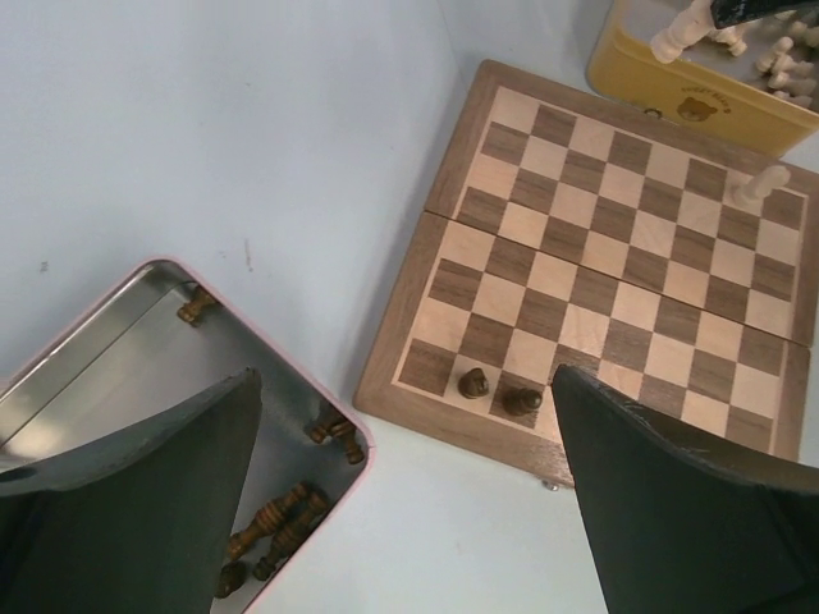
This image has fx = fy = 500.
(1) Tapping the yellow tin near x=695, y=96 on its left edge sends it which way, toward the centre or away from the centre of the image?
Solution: away from the centre
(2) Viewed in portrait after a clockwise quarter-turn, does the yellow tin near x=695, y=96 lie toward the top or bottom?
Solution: bottom
